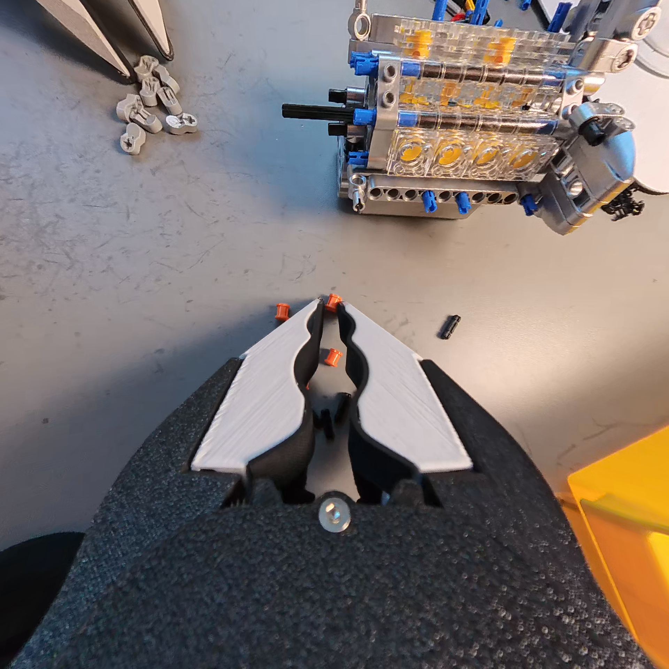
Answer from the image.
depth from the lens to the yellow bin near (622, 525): 4.2 in from the camera.
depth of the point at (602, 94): 7.5 in from the camera.
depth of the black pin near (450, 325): 6.2 in from the camera.
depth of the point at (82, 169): 5.9 in from the camera.
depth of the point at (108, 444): 5.3 in from the camera.
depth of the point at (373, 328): 4.4 in from the camera.
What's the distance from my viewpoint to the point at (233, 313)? The point at (233, 313) sits about 5.9 in away.
